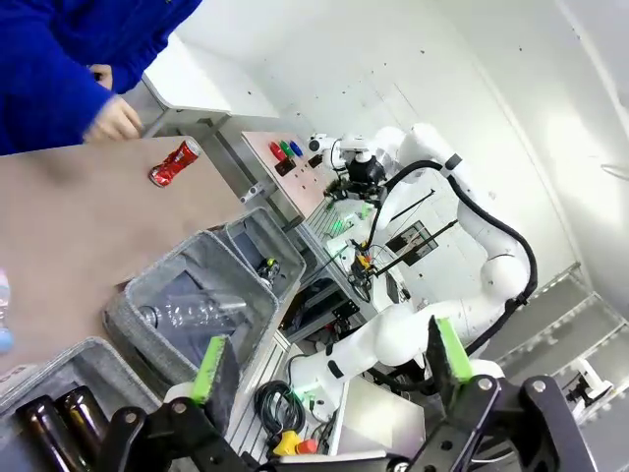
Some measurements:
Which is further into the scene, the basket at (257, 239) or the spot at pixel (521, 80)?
The spot at pixel (521, 80) is further.
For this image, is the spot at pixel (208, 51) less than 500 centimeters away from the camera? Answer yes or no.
Yes
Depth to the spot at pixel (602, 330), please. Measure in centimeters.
It's roughly 221.2 centimeters from the lens.
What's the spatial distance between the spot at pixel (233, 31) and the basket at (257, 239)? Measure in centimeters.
Close to 196.5 centimeters.
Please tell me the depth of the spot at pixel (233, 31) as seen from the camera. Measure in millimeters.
Somewhere near 2211 millimeters.
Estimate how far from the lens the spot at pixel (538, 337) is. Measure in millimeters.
I'd say 2806 millimeters.
